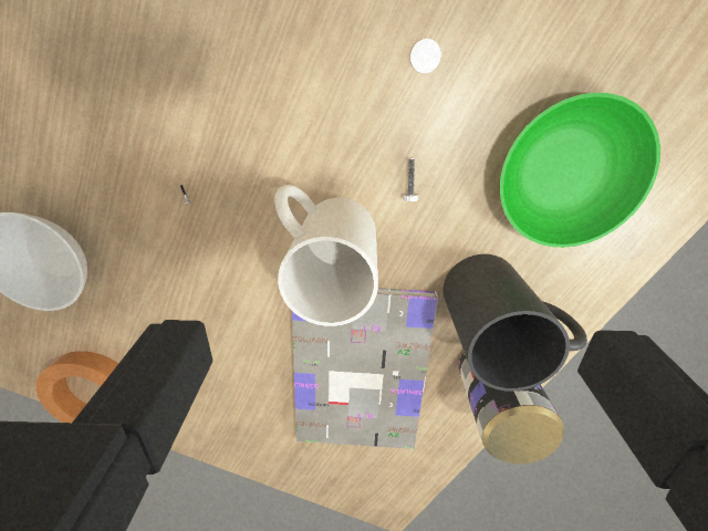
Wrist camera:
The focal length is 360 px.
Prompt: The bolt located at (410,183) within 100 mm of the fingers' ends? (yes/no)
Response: no

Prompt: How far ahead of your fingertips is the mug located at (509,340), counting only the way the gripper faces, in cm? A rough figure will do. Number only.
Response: 21

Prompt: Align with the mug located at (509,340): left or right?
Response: right

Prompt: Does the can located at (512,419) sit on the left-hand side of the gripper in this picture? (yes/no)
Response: no

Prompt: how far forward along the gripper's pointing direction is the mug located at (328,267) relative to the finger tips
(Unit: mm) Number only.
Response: 258

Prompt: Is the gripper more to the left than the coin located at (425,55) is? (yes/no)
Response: yes

